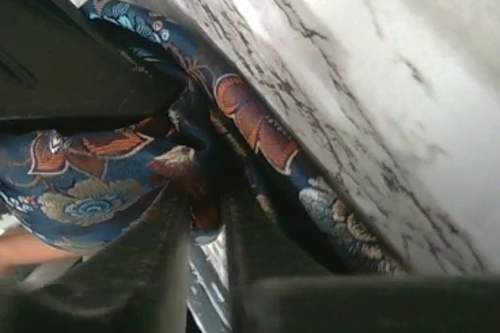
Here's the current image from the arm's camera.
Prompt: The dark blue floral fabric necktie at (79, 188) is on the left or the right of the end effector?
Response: Left.

